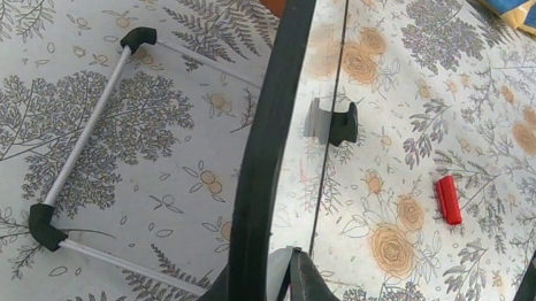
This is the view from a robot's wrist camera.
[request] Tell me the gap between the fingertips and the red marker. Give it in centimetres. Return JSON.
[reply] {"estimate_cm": 29.3}
